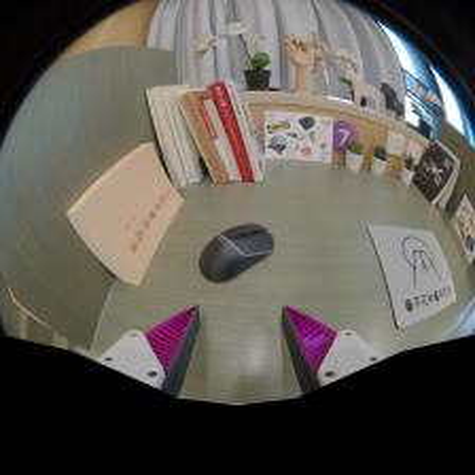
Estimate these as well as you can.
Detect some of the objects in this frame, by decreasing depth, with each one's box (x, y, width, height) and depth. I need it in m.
1. sticker sheet: [265, 110, 68, 53], 0.457 m
2. small potted plant: [346, 140, 19, 32], 0.421 m
3. purple round card: [333, 121, 27, 34], 0.420 m
4. small potted plant: [371, 144, 17, 32], 0.405 m
5. white book: [204, 100, 38, 80], 0.375 m
6. white book: [146, 87, 41, 102], 0.372 m
7. white book: [161, 85, 43, 97], 0.367 m
8. white book: [225, 81, 40, 101], 0.311 m
9. brown book: [178, 89, 51, 95], 0.284 m
10. red book: [210, 81, 44, 101], 0.283 m
11. beige book: [68, 142, 114, 142], 0.238 m
12. black computer mouse: [199, 225, 75, 57], 0.237 m

